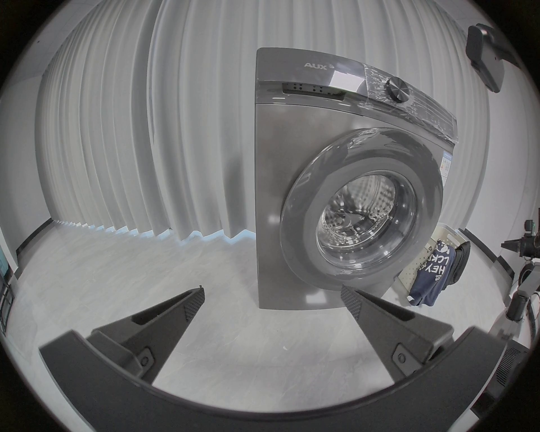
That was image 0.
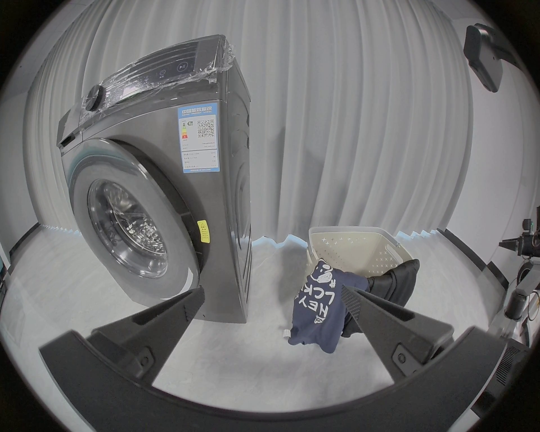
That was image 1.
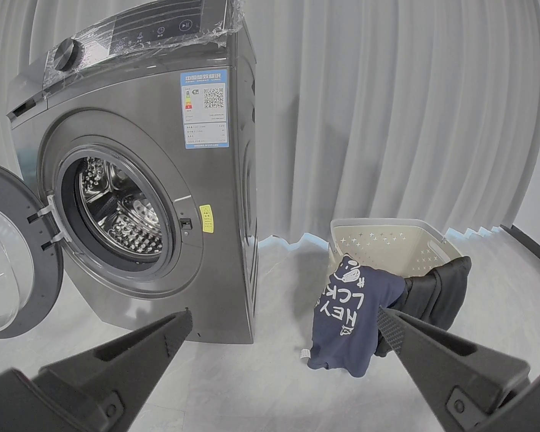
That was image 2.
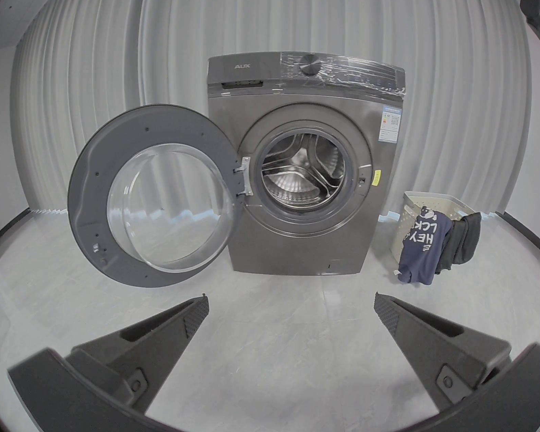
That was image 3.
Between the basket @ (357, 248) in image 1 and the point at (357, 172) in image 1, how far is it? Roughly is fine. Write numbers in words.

four hundred forty-seven millimetres

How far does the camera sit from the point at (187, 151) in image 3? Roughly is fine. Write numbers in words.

three hundred seventy-six millimetres

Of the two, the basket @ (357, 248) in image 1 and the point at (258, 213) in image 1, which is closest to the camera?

the basket @ (357, 248) in image 1

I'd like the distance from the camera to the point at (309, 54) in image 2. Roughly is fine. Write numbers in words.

six hundred fourteen millimetres

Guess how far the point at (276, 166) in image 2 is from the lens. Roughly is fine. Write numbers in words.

nine hundred seven millimetres

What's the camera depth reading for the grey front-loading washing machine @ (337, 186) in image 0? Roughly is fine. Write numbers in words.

two hundred ninety-one millimetres

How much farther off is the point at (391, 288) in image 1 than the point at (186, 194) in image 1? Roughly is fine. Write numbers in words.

ninety-seven millimetres

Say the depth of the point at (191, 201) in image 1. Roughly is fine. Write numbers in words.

two hundred fifty-five millimetres

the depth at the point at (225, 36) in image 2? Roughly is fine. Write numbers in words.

one hundred ninety-nine millimetres

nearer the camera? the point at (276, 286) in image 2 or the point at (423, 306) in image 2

the point at (423, 306) in image 2

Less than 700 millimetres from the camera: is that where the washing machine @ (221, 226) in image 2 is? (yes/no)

yes

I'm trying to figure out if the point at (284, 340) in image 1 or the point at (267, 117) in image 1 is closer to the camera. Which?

the point at (284, 340) in image 1

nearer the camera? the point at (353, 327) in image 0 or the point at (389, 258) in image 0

the point at (389, 258) in image 0

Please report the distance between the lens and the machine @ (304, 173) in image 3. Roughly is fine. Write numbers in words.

eight hundred forty-six millimetres

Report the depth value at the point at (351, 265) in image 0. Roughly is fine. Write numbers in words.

four hundred twenty-three millimetres

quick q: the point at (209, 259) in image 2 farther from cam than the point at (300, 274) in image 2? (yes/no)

no

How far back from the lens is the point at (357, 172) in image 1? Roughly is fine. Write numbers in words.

seven hundred sixty-nine millimetres

